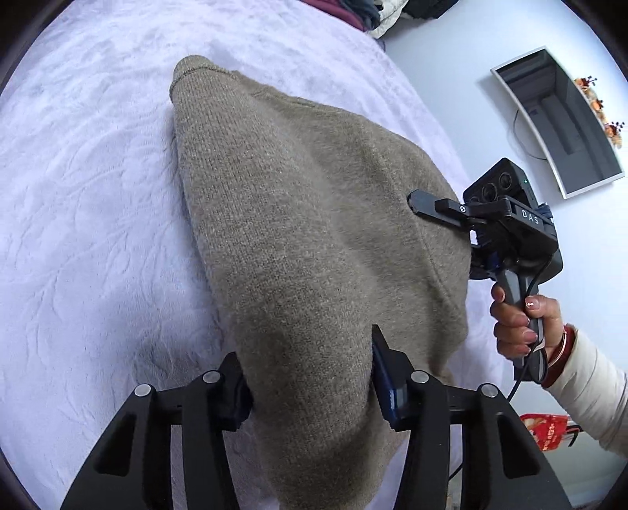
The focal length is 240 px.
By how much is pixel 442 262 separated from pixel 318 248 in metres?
0.118

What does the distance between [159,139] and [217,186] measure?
0.324 feet

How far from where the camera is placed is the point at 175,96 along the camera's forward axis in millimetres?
102

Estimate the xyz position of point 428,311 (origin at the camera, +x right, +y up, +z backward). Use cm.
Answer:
(8.4, -3.3, -16.5)

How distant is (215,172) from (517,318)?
9.82 inches

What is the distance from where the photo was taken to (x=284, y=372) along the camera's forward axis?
0.075m

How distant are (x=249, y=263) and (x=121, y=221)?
0.100m

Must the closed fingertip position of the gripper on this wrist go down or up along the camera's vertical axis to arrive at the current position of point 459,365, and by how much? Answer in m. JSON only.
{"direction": "down", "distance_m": 0.098}

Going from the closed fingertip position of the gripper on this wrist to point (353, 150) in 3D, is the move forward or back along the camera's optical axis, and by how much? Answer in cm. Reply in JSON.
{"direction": "forward", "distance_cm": 3.3}

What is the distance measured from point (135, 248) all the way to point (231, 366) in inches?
3.62

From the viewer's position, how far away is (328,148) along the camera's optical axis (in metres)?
0.158

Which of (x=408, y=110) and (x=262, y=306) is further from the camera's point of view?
(x=408, y=110)

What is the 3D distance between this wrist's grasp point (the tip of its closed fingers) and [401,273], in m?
0.069

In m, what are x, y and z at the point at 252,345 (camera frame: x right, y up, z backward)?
(-0.021, -0.027, -0.078)

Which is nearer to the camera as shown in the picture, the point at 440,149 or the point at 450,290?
the point at 450,290

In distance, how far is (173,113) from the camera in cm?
13.6

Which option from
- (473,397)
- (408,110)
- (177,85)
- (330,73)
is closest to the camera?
(473,397)

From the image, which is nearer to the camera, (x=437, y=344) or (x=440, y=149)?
(x=437, y=344)

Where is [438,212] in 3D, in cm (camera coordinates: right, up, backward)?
(9.3, 4.2, -16.3)

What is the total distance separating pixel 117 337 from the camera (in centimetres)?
9.4

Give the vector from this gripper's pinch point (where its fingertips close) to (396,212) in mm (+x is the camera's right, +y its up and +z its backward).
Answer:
(55, 72, -26)

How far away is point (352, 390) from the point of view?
3.07 inches

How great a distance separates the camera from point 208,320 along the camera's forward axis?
12.4 centimetres

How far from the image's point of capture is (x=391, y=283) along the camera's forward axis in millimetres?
151

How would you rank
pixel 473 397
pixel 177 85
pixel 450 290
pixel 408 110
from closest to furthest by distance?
pixel 473 397 → pixel 177 85 → pixel 450 290 → pixel 408 110

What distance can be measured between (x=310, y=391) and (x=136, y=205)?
142 mm

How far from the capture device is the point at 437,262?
0.161m
